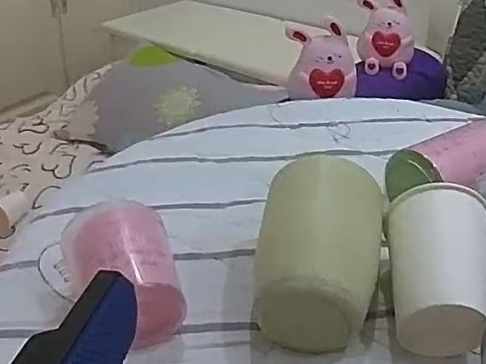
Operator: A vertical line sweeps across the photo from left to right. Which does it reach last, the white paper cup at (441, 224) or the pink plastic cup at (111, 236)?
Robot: the white paper cup
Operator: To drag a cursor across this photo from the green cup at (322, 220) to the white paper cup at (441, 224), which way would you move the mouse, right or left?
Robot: right
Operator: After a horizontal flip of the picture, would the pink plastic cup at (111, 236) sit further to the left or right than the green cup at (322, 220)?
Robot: right
